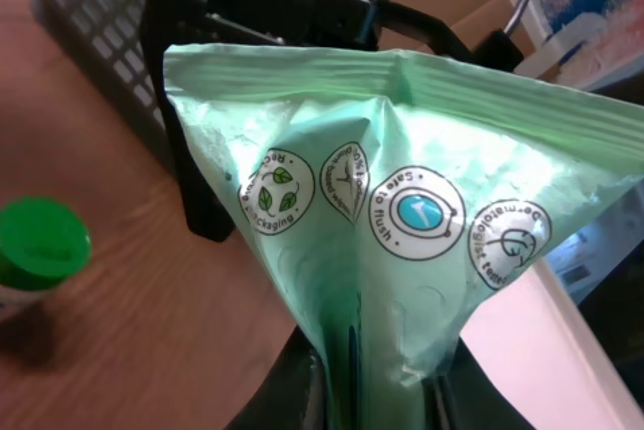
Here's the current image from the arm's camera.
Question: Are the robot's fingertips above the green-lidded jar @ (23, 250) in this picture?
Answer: no

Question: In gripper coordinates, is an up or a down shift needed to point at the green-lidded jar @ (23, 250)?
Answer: down

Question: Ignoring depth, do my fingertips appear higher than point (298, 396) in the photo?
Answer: yes

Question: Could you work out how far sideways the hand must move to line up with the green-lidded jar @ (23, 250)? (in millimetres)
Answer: left by 233 millimetres

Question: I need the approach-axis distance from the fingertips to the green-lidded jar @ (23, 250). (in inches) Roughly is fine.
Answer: 7 inches

